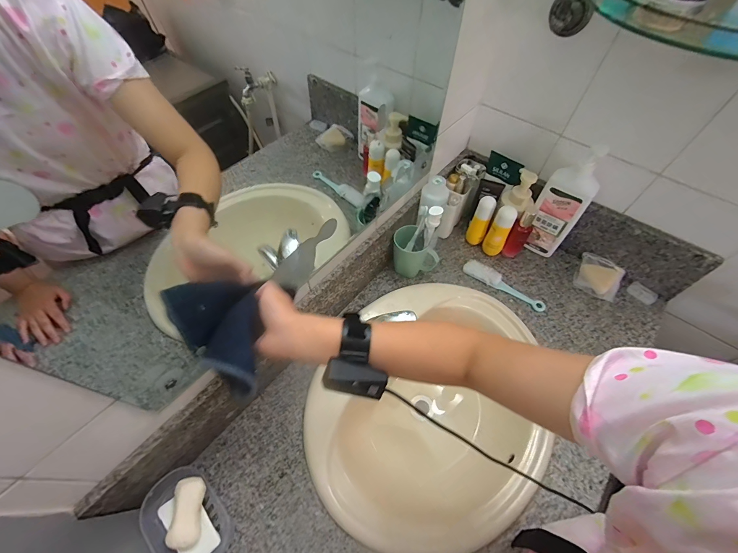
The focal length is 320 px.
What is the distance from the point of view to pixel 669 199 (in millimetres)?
654

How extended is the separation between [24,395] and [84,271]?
25.94 inches

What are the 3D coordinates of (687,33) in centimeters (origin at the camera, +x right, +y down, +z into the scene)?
(38.5, -29.4, 38.6)

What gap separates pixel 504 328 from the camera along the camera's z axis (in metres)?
0.713

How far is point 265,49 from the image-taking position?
1087 millimetres

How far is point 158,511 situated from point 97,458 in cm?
15.7

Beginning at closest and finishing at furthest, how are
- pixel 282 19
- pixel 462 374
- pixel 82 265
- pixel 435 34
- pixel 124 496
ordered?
1. pixel 462 374
2. pixel 124 496
3. pixel 435 34
4. pixel 82 265
5. pixel 282 19

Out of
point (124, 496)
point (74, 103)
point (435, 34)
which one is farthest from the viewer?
point (435, 34)

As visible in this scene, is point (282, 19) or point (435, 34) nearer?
point (435, 34)

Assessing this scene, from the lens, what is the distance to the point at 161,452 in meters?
0.491

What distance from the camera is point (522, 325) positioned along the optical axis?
0.714 metres

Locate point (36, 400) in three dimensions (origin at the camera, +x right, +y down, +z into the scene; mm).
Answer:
(-305, 113, 293)

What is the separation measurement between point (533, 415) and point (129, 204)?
90.1 cm

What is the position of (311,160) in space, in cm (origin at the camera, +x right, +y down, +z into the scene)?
(-18.2, -36.8, 101.4)

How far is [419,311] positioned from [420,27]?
648mm

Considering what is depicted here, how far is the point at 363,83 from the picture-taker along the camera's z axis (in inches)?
36.40

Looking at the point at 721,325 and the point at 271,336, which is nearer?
the point at 271,336

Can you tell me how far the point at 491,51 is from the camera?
670 mm

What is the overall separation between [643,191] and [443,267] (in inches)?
17.56

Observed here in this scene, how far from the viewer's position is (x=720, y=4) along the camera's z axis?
43.6cm

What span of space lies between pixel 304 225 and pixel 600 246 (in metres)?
0.757

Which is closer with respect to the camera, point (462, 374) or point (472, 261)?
point (462, 374)

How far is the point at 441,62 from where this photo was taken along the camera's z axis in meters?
0.750
